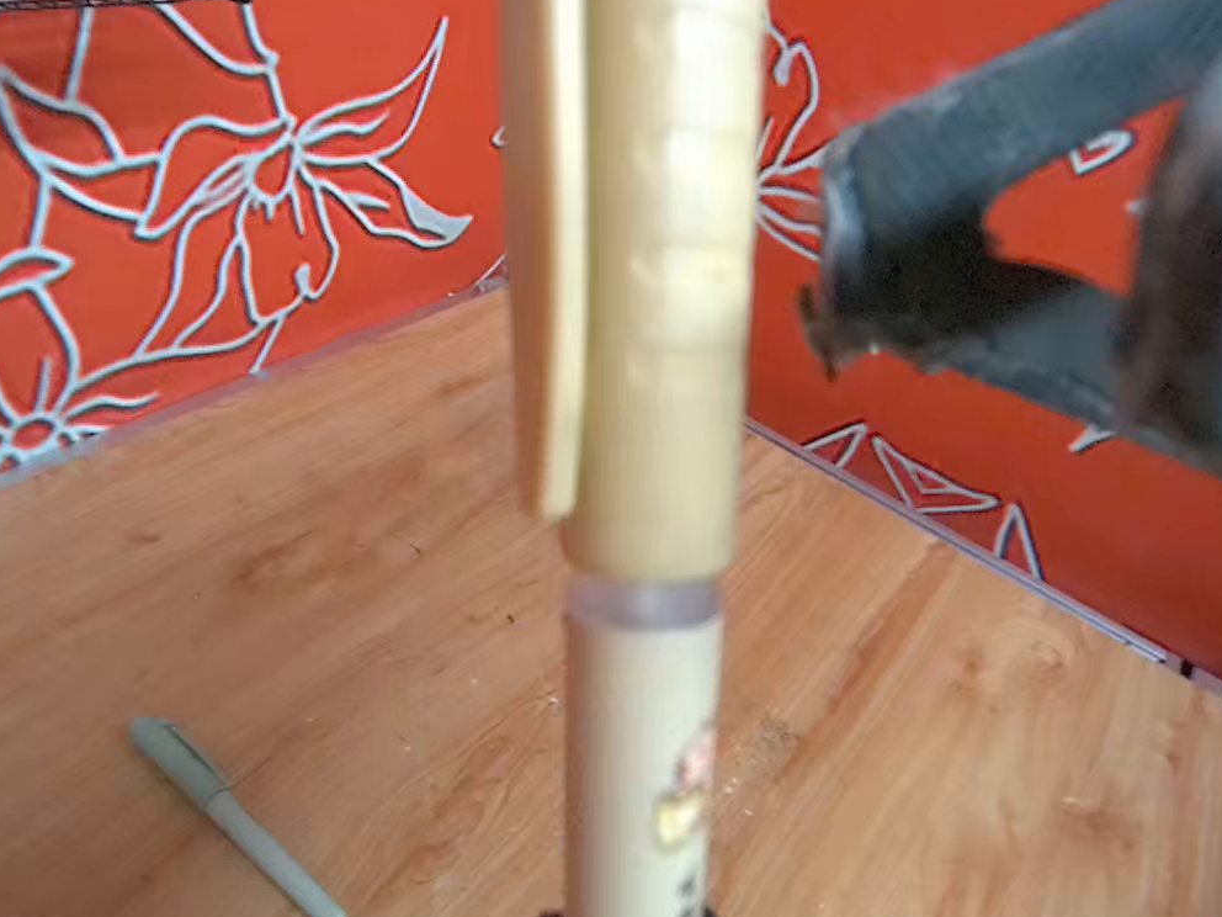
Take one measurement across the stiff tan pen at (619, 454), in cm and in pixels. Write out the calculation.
Physical size ≈ 1.5 cm
Edges: (521, 452), (739, 457)
Size in the image = √((739 - 521)² + (457 - 452)²) = 218 px
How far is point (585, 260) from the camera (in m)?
0.05
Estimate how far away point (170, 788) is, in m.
0.38
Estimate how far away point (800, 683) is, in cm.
48.7
